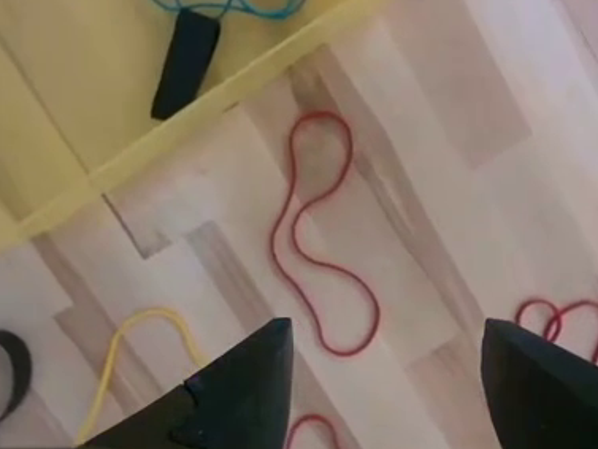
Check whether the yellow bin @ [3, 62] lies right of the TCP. no
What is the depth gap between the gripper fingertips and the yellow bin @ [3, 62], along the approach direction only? Looking down the gripper's axis, the fingertips are behind the yellow bin @ [3, 62] by 0.179 metres.
